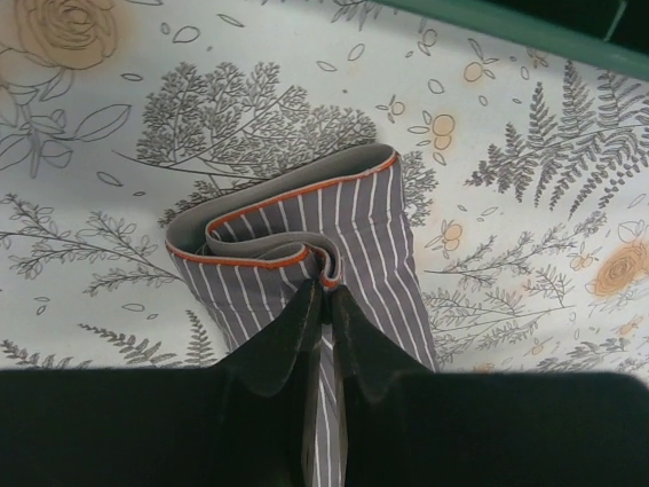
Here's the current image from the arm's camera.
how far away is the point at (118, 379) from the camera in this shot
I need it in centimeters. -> 3.4 cm
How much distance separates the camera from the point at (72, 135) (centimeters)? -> 14.8 cm
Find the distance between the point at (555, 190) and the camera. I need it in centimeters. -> 23.7 cm
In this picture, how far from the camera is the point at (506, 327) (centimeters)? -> 29.1 cm
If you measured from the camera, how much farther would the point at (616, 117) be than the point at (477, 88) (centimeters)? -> 3.5 cm
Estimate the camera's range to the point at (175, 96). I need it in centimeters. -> 15.2 cm
